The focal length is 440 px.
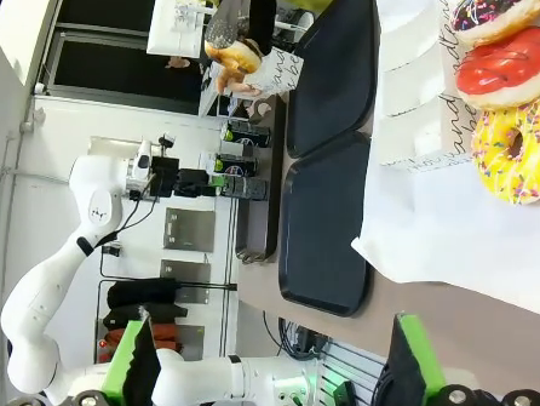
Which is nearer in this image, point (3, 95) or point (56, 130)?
point (3, 95)

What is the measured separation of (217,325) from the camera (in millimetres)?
3728

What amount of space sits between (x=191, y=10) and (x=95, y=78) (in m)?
1.37

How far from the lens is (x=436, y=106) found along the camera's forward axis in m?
0.37

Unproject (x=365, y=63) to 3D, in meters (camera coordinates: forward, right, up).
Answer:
(0.622, 0.142, 0.207)

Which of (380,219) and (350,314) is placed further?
(350,314)

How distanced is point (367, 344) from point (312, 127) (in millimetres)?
412

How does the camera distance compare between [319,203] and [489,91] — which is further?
[319,203]

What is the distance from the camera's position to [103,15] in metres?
3.99

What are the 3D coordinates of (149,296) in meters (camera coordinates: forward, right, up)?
(3.570, -1.020, -0.792)

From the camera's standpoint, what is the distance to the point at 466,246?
1.211ft

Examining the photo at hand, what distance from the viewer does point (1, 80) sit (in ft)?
9.11

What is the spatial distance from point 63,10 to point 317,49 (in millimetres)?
4149

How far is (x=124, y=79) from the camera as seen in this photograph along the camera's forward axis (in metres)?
3.98

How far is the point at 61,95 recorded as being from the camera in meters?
3.81

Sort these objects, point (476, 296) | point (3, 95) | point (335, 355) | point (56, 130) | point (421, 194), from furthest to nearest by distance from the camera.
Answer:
point (56, 130) → point (3, 95) → point (335, 355) → point (421, 194) → point (476, 296)

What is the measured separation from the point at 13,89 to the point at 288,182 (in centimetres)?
321.6

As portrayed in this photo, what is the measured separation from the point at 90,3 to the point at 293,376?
4.31 m

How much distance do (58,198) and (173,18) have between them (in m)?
1.87

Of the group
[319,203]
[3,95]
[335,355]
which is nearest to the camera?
[319,203]

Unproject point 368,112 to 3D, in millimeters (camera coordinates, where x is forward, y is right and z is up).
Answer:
(605, 141, 129)

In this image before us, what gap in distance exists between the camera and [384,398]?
69.5 centimetres

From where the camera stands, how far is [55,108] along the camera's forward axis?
374.1 cm
